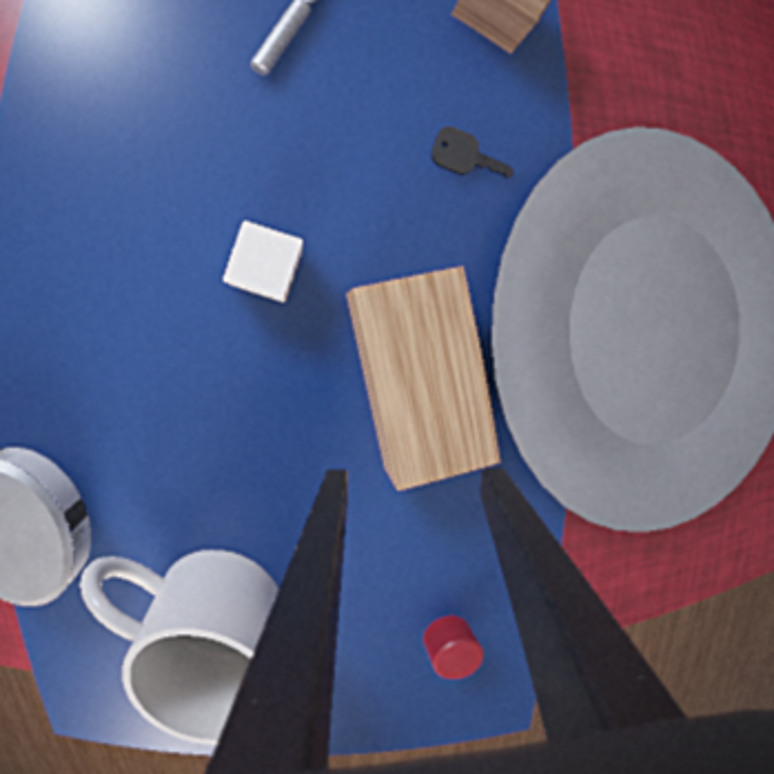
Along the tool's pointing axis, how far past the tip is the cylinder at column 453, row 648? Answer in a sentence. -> That'd be 0.088 m.
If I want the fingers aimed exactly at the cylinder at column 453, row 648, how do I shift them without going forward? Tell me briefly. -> Roughly 0.033 m to the right and 0.159 m down.
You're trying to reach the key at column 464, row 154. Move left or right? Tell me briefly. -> Right.
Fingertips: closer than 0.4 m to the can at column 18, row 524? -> Yes
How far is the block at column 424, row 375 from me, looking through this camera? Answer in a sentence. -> That's 0.235 m.
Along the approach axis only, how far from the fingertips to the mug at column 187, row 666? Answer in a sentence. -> That'd be 0.069 m.
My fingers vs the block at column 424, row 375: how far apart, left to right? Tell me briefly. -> Probably 0.012 m to the right.
